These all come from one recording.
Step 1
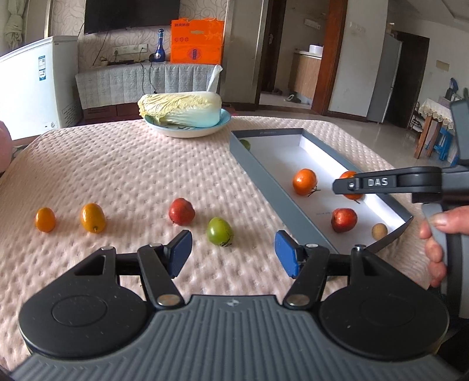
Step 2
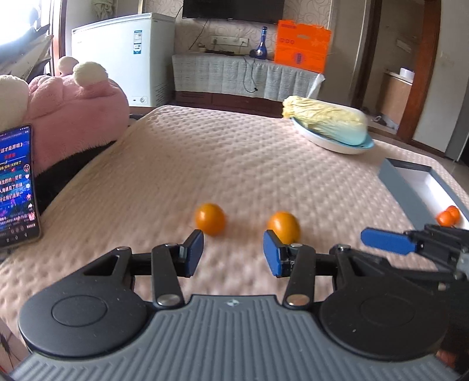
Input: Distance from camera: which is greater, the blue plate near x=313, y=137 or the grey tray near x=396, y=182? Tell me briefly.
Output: My answer is the blue plate.
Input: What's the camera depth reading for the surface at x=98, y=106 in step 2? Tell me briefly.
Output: About 27.8 cm.
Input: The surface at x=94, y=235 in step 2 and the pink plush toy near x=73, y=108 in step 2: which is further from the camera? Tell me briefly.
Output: Probably the pink plush toy near x=73, y=108 in step 2.
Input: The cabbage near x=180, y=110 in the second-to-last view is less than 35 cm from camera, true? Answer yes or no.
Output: No.
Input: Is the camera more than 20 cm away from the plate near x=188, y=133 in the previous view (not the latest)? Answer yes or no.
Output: Yes.
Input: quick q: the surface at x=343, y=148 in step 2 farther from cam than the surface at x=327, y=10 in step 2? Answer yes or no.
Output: No.
